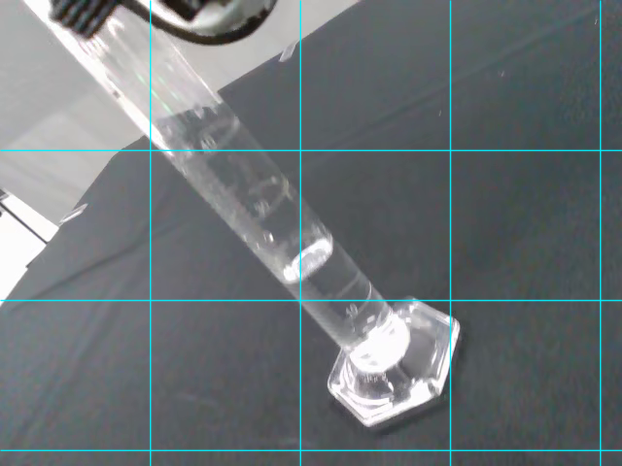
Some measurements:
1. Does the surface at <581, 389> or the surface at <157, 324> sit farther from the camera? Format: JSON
{"answer": "surface at <157, 324>"}
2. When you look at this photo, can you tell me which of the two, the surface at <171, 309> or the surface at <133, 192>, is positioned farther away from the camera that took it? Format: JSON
{"answer": "surface at <133, 192>"}
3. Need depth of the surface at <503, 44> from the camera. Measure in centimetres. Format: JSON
{"answer_cm": 41.9}
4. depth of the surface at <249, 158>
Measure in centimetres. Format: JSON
{"answer_cm": 19.7}
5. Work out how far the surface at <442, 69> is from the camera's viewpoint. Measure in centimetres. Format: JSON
{"answer_cm": 44.8}
